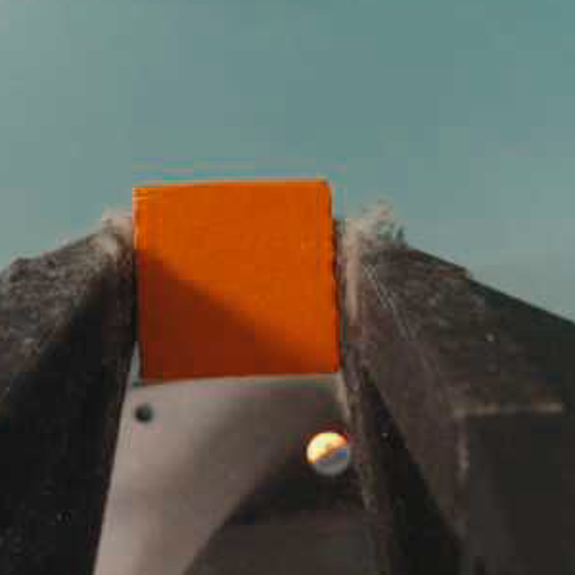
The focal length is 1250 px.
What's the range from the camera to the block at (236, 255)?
approx. 15.6 centimeters
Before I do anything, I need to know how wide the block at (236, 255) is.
approx. 2.5 centimeters
